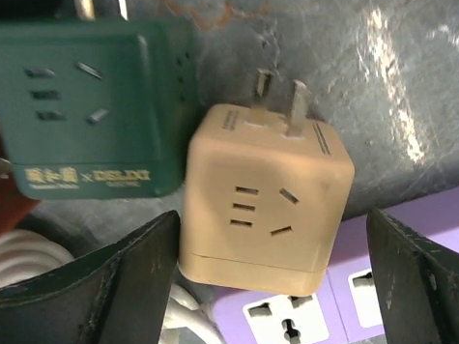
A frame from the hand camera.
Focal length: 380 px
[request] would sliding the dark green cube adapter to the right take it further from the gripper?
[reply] No
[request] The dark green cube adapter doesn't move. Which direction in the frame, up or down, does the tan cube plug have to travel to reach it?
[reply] up
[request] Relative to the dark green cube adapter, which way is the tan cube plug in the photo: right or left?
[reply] right
